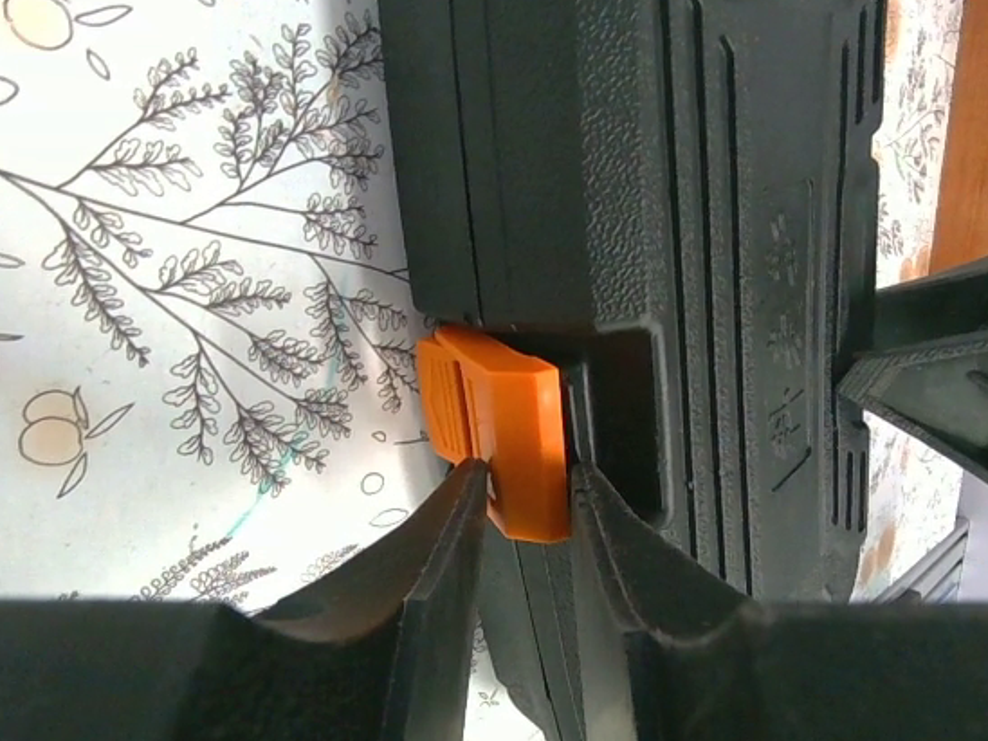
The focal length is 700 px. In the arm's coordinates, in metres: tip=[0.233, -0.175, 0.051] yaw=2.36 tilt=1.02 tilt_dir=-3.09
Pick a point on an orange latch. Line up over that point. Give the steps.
Orange latch: pixel (491, 395)
Spot straight below the gripper: (452, 452)
Gap right in the picture ≈ -0.011 m (measured parallel to the ground, though from here the point appears right of the landing spot)
Gap up in the picture ≈ 0.019 m
Picture right, in the arm's axes = (cos(yaw), sin(yaw)) = (cos(2.36), sin(2.36)) = (-0.710, 0.704)
Picture up, in the arm's axes = (-sin(yaw), cos(yaw)) = (-0.704, -0.710)
Move = gap right · picture right + gap up · picture up = -0.011 · (-0.710, 0.704) + 0.019 · (-0.704, -0.710) = (-0.006, -0.021) m
Goal = tip + move = (0.233, -0.175) + (-0.006, -0.021) = (0.227, -0.196) m
Distance to move = √((-0.006)² + (-0.021)²) = 0.022 m
Lined up before the move (within 0.02 m)? 0.022 ≥ 0.02, so no
